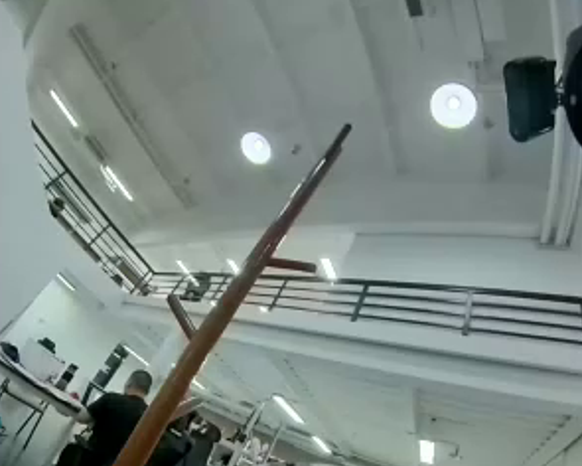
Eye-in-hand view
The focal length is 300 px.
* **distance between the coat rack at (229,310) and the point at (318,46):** 497 cm
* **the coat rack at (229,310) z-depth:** 42 cm
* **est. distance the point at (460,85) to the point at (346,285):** 307 cm
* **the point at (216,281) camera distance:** 549 cm
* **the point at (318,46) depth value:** 439 cm
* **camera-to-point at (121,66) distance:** 542 cm
